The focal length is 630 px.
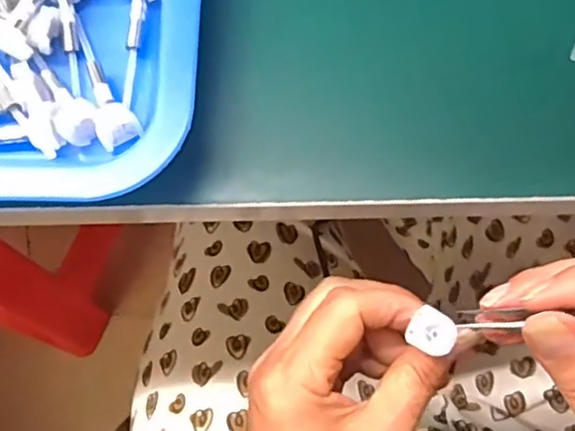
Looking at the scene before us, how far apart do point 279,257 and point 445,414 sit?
0.163 meters

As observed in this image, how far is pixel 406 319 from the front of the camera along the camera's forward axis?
25.5cm

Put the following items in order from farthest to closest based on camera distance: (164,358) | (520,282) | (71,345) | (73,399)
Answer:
(73,399) > (71,345) > (164,358) > (520,282)

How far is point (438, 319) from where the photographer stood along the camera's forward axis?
0.827ft

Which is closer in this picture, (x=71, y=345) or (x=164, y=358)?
(x=164, y=358)

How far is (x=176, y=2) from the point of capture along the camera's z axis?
245mm

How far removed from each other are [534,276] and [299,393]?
98mm

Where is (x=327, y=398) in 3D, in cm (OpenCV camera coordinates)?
(1.5, 7.0, 24.0)

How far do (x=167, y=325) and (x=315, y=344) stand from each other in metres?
0.259

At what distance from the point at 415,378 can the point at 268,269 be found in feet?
0.764

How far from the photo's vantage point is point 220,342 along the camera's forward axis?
0.450m

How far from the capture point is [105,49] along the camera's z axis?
0.273m

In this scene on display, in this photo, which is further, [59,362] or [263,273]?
[59,362]

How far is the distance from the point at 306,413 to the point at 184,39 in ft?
0.483

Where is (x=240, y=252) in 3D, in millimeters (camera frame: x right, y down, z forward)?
(-36, 28, 484)

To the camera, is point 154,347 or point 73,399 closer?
point 154,347

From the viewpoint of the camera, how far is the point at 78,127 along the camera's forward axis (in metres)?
0.248

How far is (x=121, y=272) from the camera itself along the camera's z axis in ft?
3.091

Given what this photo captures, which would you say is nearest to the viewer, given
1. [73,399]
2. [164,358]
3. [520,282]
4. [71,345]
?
[520,282]

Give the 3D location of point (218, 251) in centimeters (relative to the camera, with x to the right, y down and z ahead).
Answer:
(-5.3, 2.8, 48.9)

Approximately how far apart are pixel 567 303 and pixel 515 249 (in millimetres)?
279

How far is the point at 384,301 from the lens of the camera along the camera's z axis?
0.831 feet

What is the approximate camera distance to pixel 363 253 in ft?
2.121
